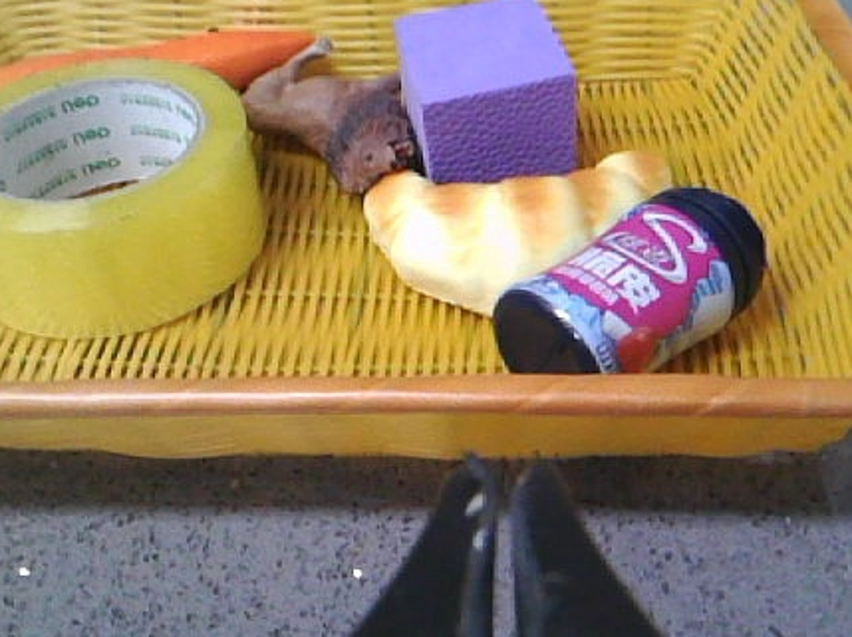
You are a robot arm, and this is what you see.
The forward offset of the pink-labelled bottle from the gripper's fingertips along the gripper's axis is 17.4 centimetres.
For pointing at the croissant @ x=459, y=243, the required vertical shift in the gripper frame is down.
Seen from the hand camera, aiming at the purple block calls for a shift up.
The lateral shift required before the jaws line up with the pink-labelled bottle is 5.6 centimetres to the right.
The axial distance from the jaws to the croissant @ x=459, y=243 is 21.3 centimetres.
